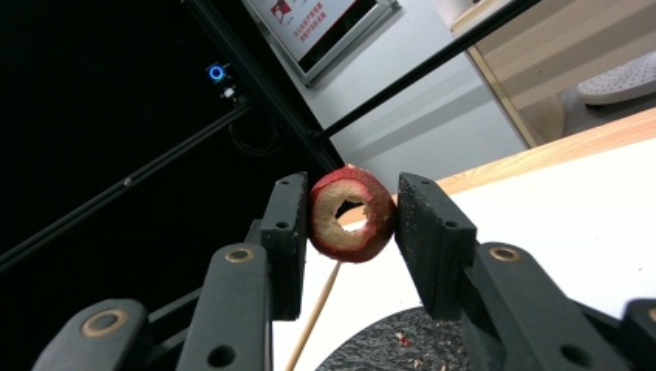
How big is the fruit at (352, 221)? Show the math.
Real span ≈ 3.1 cm
Edges: (351, 262), (354, 167)
Apparent span = √((354 − 351)² + (262 − 167)²) = 95 px
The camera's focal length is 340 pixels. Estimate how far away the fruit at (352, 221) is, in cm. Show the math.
Depth = focal length × real span / apparent span = 340 × 3.1 / 95 = 11.1 cm
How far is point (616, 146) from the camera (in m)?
0.311
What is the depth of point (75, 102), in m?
1.212
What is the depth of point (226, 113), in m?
1.597
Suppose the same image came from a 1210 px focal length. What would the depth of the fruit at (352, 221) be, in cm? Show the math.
Depth = focal length × real span / apparent span = 1210 × 3.1 / 95 = 39.5 cm
